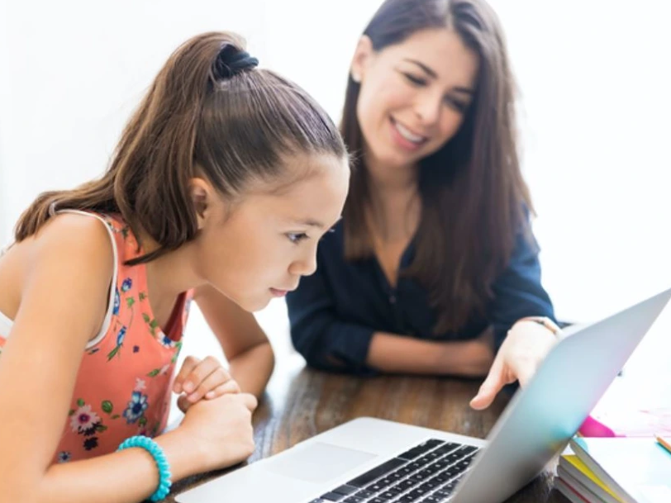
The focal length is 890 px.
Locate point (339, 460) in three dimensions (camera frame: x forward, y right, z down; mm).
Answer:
(943, 4, 221)

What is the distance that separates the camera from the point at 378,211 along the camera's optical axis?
1508 millimetres

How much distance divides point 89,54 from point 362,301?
128 centimetres

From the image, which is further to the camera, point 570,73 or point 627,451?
point 570,73

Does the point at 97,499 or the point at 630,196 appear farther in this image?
the point at 630,196

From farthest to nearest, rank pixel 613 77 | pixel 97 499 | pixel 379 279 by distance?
pixel 613 77
pixel 379 279
pixel 97 499

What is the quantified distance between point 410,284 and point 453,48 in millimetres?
380

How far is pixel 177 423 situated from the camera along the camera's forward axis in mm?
1089

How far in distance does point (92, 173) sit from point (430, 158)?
4.02 feet

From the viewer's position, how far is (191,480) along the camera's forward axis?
90cm

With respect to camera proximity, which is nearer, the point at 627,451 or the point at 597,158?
the point at 627,451

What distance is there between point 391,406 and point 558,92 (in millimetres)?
1282

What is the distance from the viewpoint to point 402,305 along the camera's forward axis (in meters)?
1.48

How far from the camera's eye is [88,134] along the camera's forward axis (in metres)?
2.40

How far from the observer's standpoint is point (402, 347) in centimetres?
136

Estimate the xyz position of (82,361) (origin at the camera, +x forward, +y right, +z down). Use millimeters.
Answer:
(971, -279, 121)

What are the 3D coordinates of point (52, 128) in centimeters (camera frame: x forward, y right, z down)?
(241, -77, -34)

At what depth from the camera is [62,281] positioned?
854 mm

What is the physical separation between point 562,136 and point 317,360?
1.12 metres

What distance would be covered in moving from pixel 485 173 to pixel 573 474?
69 cm

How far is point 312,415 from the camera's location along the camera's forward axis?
3.69 feet

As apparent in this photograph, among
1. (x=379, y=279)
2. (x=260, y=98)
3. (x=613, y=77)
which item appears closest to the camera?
(x=260, y=98)

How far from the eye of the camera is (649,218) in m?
2.24
